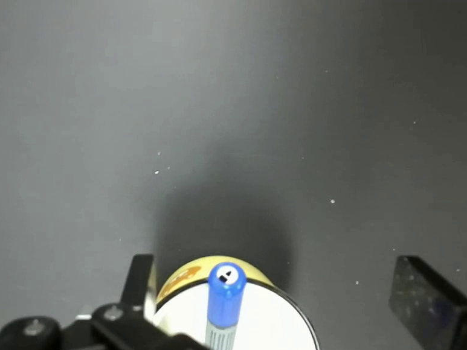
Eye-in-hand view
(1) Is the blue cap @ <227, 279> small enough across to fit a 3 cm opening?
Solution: yes
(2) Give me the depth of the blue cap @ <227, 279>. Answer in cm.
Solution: 19.9 cm
